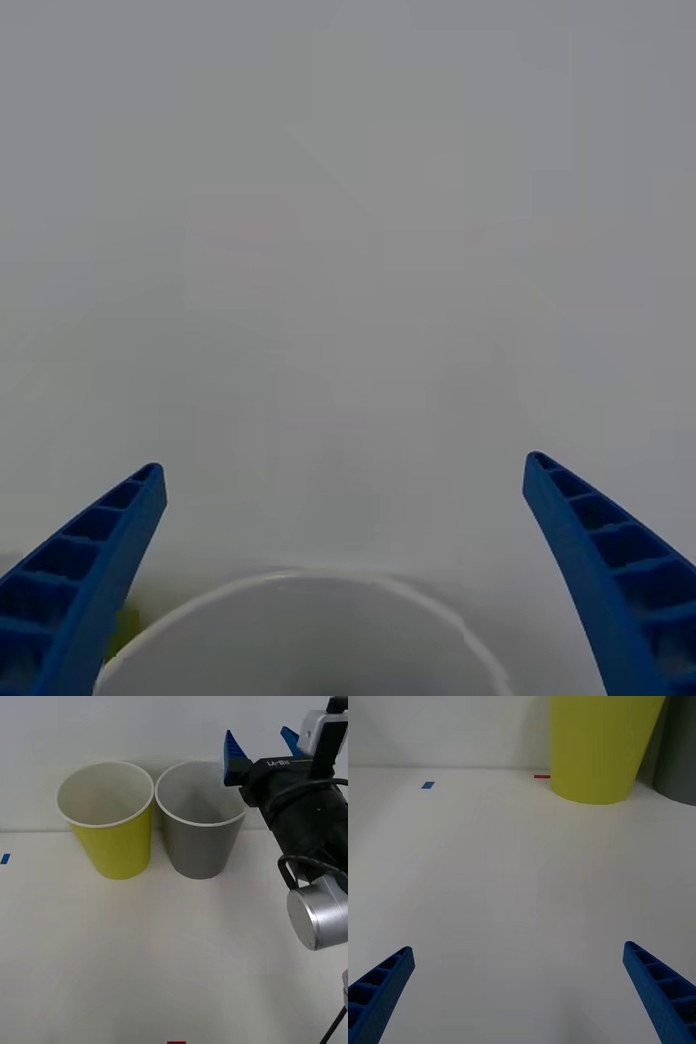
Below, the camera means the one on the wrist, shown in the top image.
Measure the straight-line distance from the surface at (509,407) to the gray bin at (296,678). Give it in centimetres. Number only. Answer: 19.6
Compute the depth of the surface at (509,39) in camera coordinates. Give it in centimetres. Number only. Answer: 26.3
Give me the range from the camera to the gray bin at (296,678). Give it in centimetres. Number only. Answer: 33.2
What's the depth of the surface at (485,473) in this frame? Give it in centimetres. Number only. Answer: 30.6
Along the viewing direction, how far away is the surface at (509,407)? Give it in centimetres. Number only. Answer: 29.4
The surface at (443,568) and the surface at (383,439): distance? Give it in centimetres. Number only. Answer: 8.4
The surface at (426,424) is how far from the camera? Give it in centimetres. Number only. Answer: 30.7
Compare the depth of the surface at (443,568) and the surface at (492,183); which is closer to the camera? Answer: surface at (492,183)
